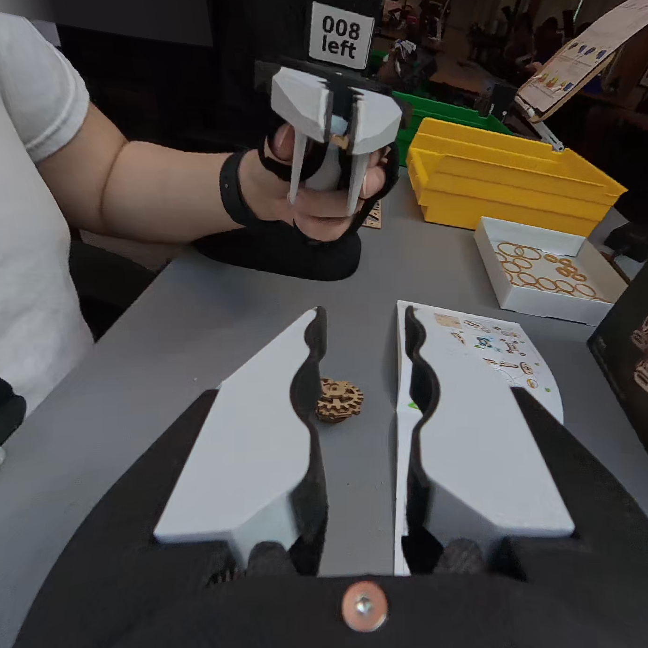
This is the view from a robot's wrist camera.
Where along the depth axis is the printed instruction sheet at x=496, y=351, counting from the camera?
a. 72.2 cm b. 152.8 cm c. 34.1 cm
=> c
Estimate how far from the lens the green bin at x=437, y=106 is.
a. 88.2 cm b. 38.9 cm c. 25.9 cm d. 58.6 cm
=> a
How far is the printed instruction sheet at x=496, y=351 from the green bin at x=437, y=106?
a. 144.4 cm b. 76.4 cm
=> b
